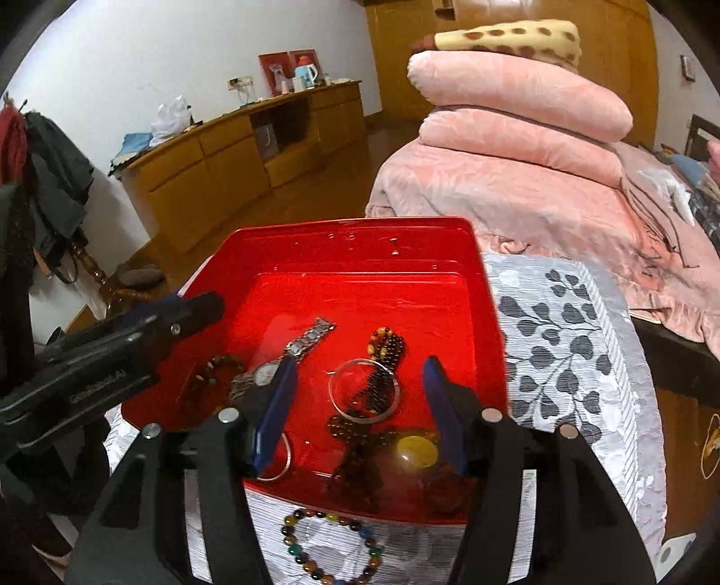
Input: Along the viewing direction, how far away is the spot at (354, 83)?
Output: around 2035 millimeters
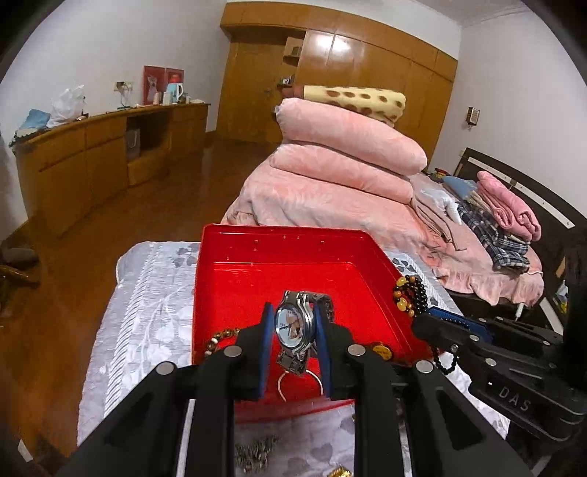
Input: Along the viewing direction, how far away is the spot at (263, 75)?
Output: around 2771 millimeters
